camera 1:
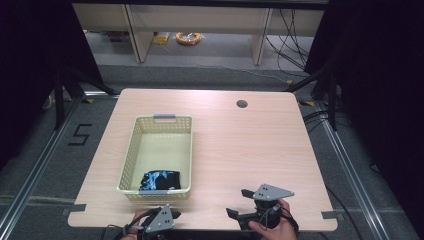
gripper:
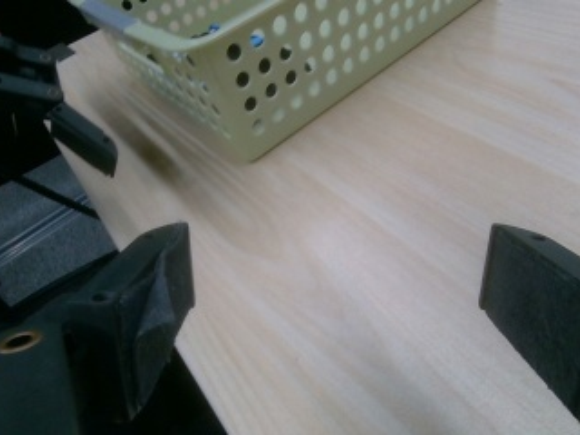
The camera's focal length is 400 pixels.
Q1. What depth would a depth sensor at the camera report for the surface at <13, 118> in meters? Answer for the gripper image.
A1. 0.203 meters

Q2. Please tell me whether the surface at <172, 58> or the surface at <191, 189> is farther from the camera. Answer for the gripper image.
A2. the surface at <191, 189>

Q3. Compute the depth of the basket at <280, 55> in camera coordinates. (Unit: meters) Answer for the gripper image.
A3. 0.219 meters

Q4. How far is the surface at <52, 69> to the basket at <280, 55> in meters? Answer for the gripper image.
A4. 0.124 meters

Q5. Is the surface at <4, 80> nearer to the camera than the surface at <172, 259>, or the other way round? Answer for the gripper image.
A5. the surface at <172, 259>

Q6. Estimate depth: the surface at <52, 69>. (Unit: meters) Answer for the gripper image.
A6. 0.216 meters

